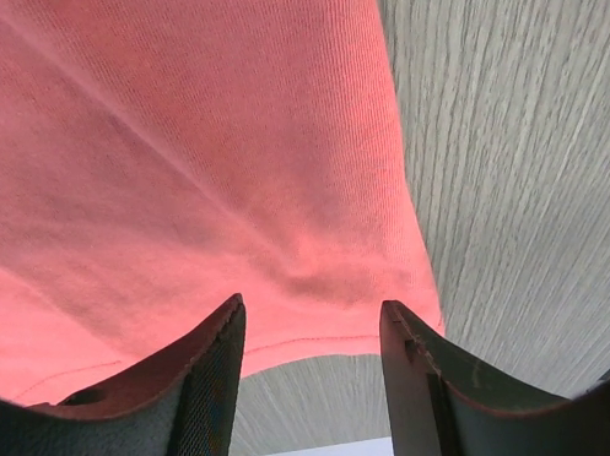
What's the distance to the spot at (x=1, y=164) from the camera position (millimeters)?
129mm
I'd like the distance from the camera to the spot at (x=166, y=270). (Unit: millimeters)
176mm
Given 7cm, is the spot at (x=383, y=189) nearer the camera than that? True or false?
false
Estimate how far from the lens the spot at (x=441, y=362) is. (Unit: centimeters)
9.0cm
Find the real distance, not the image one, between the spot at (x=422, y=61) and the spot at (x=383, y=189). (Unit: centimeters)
4.2cm
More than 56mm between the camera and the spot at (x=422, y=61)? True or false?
true
